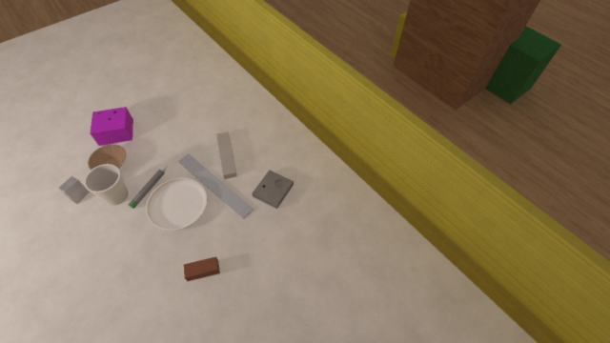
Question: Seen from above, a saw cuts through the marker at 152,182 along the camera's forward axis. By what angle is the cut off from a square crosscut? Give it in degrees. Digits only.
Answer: 64

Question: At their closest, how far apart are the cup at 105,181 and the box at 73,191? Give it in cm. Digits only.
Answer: 3.3

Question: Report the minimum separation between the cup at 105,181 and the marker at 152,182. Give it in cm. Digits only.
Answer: 2.0

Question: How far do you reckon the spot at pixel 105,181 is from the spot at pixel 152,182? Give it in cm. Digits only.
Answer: 10.2

